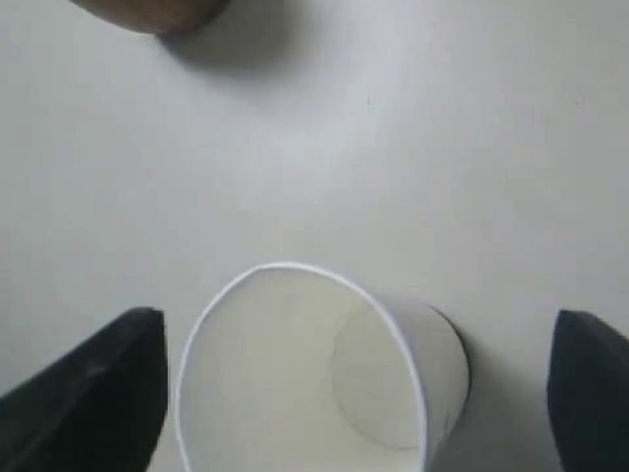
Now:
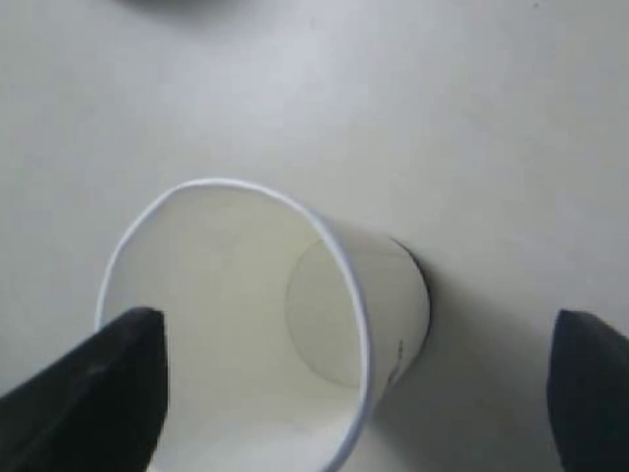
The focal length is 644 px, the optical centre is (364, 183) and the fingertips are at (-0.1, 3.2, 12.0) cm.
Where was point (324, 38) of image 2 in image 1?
[378, 115]
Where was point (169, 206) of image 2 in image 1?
[245, 287]
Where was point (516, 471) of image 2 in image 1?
out of view
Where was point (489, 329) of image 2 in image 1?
[524, 402]
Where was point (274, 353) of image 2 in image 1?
[324, 416]
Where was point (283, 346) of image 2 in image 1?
[332, 410]
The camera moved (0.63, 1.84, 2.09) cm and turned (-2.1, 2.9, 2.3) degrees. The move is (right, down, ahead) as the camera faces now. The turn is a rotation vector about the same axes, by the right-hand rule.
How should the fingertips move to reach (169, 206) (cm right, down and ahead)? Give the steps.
Match in image 1: (245, 287)
Lens distortion: small
Corrected for the turn = (245, 287) rotated by (2.1, -2.9, -2.3) degrees = (216, 269)
Parallax in y = 269 - 206 = 63 px
Pixels from centre = 269 - 183 = 86 px
Depth = (focal length * move down - pixels from centre * move ahead) / parallax = (644 * 1.84 - 86 * 2.09) / 63 = (1184.96 - 179.74) / 63 = 1005.22 / 63 = 16.0 cm
Right of the camera = (x - centre x) * depth / focal length = (169 - 364) * 16.0 / 644 = -4.8 cm
Down from the camera = (y - centre y) * depth / focal length = (206 - 183) * 16.0 / 644 = 0.6 cm
Offset = (right, down, depth) - fingertips = (-4.8, 0.6, 16.0) - (-0.1, 3.2, 12.0) = (-4.7, -2.6, 4.0) cm
Would closing now pinch that exact spot? no
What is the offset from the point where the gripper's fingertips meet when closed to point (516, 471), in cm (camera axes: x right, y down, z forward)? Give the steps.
Match in image 1: out of view, so can't triangulate
Estimated depth: about 20.1 cm
Right of the camera = (x - centre x) * depth / focal length = (516 - 364) * 20.1 / 644 = 4.7 cm
Down from the camera = (y - centre y) * depth / focal length = (471 - 183) * 20.1 / 644 = 9.0 cm
Offset = (right, down, depth) - fingertips = (4.7, 9.0, 20.1) - (-0.1, 3.2, 12.0) = (4.8, 5.8, 8.1) cm
Would closing now pinch that exact spot? no
